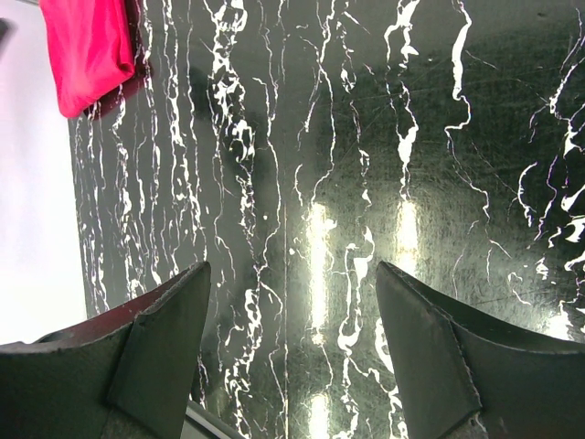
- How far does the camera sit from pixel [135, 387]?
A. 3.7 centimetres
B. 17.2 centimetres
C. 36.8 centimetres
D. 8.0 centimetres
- D
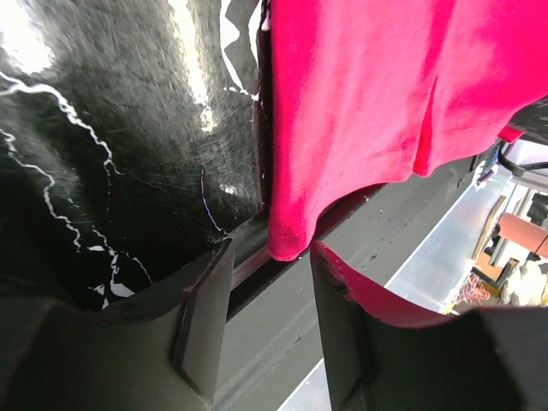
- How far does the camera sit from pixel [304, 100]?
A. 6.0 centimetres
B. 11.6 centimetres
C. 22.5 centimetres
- B
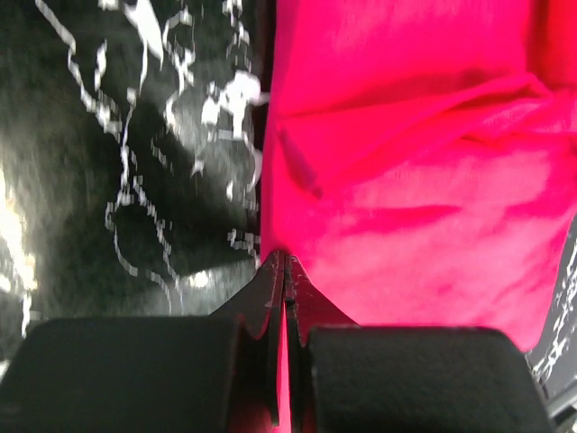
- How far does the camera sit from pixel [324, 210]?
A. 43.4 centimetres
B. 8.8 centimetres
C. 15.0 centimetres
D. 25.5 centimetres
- C
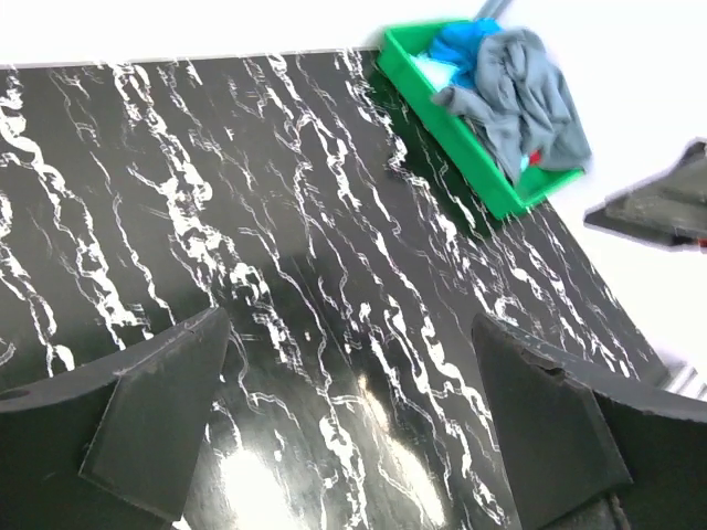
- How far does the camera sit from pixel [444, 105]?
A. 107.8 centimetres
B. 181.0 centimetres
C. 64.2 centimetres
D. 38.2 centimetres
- C
